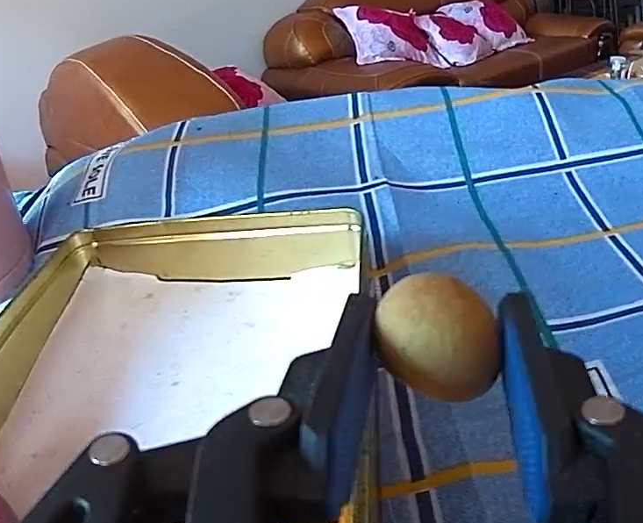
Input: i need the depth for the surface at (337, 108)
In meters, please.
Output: 0.446m
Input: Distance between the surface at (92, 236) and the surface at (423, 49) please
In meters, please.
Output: 2.327m
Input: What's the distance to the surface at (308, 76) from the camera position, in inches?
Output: 94.5in
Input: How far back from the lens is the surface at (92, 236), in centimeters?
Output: 33.5cm
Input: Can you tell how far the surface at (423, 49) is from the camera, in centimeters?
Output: 235.3cm
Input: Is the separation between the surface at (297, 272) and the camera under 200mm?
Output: No
